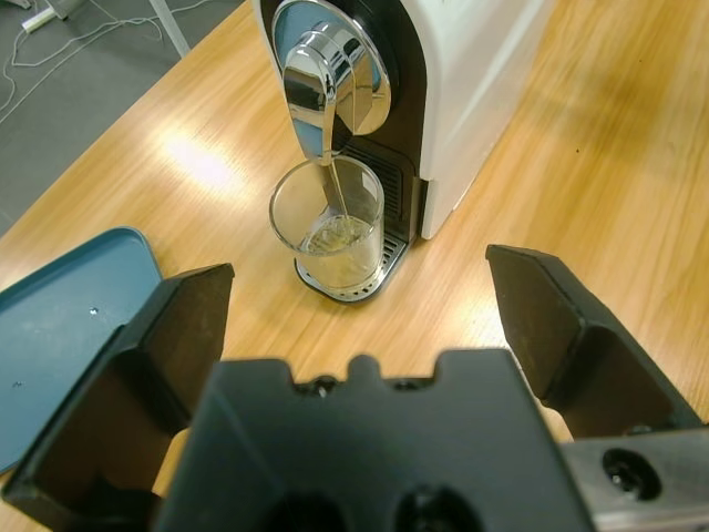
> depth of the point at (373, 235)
Its depth is about 21.6 centimeters.
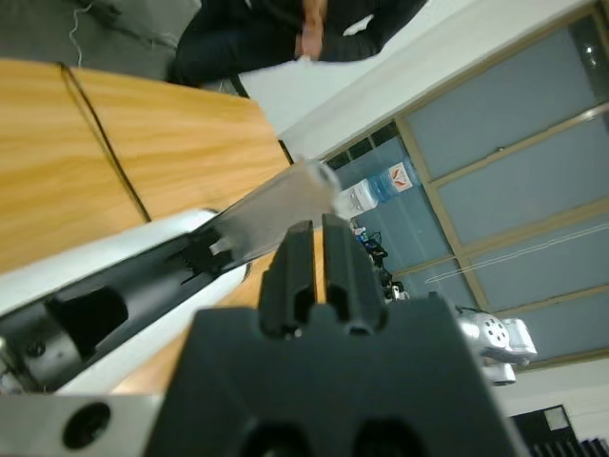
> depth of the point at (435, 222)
Its depth is about 292.6 centimeters.
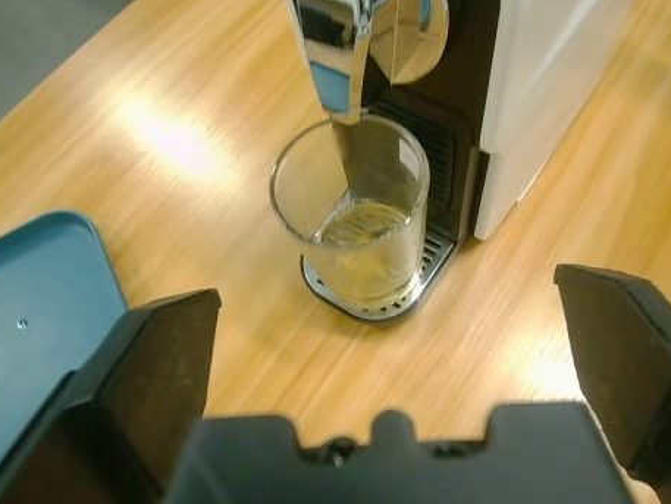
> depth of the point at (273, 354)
Its depth is about 28.4 centimeters.
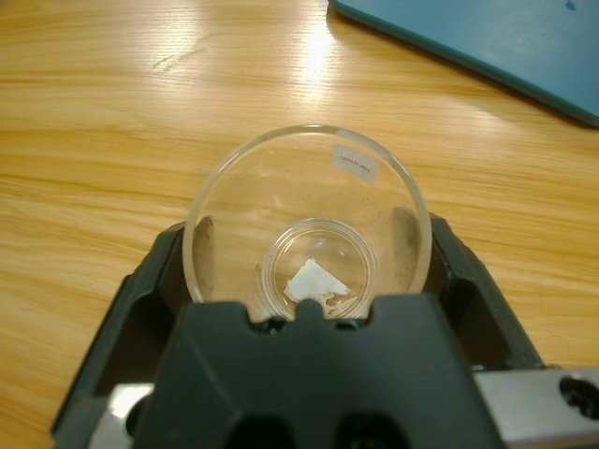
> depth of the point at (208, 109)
Its depth is about 20.1 centimeters.
